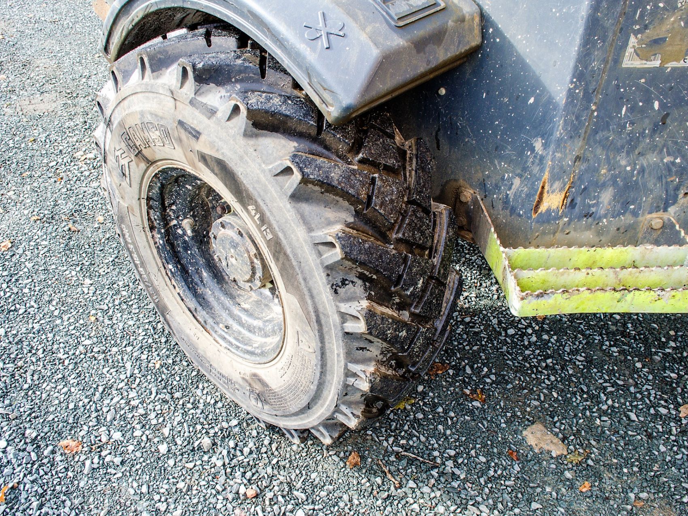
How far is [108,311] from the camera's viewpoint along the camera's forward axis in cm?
276

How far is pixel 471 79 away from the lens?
5.43ft

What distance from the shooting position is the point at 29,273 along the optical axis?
2.93 m

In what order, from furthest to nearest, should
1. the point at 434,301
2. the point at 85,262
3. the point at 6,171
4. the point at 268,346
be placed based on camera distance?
1. the point at 6,171
2. the point at 85,262
3. the point at 268,346
4. the point at 434,301

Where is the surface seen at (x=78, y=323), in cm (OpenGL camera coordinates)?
(-129, -32, -268)

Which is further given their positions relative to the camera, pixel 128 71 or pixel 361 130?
pixel 128 71

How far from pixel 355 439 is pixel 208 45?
1557 millimetres

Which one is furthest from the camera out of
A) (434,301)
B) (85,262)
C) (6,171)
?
(6,171)

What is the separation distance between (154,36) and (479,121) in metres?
1.33

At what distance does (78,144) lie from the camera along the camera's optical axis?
3.90 meters

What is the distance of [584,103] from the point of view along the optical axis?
4.88ft

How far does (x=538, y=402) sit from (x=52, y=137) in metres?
3.63

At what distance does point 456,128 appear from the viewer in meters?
1.77

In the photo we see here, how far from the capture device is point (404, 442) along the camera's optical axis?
2.24 m

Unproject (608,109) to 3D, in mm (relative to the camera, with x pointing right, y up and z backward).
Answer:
(705, 396, -1510)

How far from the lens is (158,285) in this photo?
2424 mm

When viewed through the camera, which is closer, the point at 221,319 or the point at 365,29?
the point at 365,29

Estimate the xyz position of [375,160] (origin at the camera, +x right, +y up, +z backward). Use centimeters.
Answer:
(9, 28, -162)

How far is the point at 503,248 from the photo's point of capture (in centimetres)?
169

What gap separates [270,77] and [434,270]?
0.76 metres

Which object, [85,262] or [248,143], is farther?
[85,262]

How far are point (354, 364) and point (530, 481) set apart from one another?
3.22 feet

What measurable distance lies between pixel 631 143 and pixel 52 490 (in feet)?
7.38
